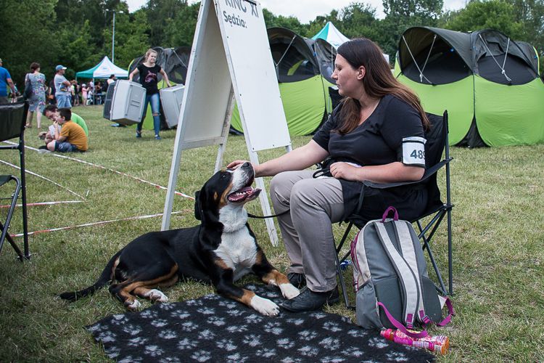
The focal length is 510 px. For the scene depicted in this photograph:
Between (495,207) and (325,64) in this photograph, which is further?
(325,64)

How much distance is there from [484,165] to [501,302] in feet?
16.3

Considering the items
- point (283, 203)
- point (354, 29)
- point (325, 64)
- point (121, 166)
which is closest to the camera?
point (283, 203)

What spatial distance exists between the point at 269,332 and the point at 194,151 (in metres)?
6.90

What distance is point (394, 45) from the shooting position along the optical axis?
61.9m

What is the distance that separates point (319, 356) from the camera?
2.32 m

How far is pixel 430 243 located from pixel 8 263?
310 cm

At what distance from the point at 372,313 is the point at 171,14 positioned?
78.7 meters

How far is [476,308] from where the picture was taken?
9.16ft

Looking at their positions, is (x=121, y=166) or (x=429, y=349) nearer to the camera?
(x=429, y=349)

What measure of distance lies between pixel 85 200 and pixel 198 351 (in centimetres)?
364

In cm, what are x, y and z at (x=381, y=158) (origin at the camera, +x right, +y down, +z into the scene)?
(61, -13, 285)

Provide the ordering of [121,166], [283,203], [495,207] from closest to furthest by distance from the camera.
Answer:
[283,203]
[495,207]
[121,166]

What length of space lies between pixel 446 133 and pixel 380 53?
585mm

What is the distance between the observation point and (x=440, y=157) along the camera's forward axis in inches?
117

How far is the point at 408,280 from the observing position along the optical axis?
2516mm

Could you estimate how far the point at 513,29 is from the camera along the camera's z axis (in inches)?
1773

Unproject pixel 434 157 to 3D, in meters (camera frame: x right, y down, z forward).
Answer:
(0.94, -0.14, 2.95)

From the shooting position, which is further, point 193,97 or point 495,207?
point 495,207

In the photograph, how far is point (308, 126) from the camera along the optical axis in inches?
462

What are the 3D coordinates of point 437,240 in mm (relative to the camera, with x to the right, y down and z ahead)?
(1323, 472, 4094)

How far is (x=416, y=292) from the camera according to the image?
251 centimetres

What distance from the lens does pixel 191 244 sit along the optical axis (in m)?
3.28
